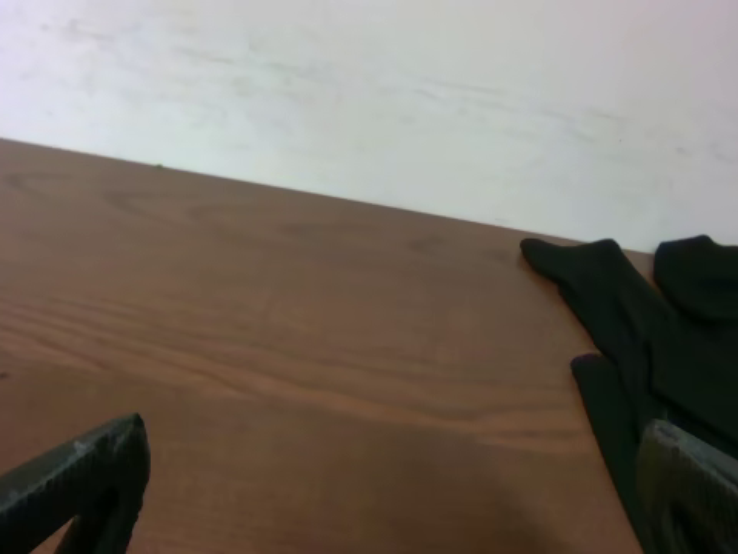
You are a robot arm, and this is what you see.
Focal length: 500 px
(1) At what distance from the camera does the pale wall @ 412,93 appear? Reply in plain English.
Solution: Roughly 53.7 cm.
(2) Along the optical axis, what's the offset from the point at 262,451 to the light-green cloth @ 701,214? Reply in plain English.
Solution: I can't see the light-green cloth here.
